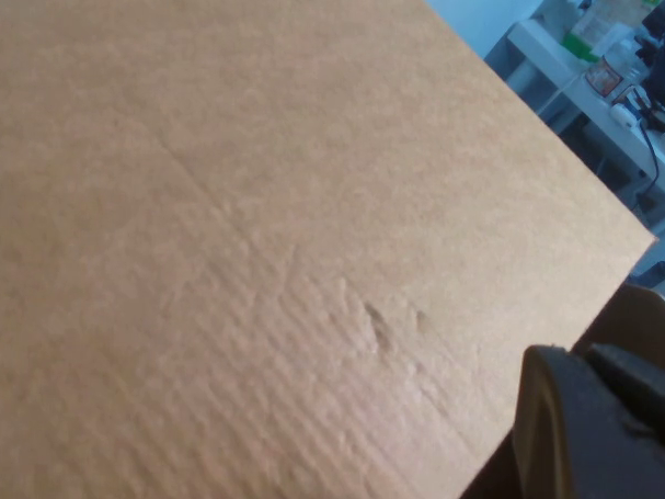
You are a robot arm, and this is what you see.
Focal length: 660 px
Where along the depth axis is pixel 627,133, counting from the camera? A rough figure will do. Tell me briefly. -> About 1021 millimeters.
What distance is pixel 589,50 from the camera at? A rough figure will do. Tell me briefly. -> Its depth is about 1063 millimeters.
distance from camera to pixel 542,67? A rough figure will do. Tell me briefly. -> Looks like 1048 millimeters.
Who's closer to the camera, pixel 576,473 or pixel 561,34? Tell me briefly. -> Going with pixel 576,473.
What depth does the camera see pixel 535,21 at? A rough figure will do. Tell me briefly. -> Close to 1080 millimeters.
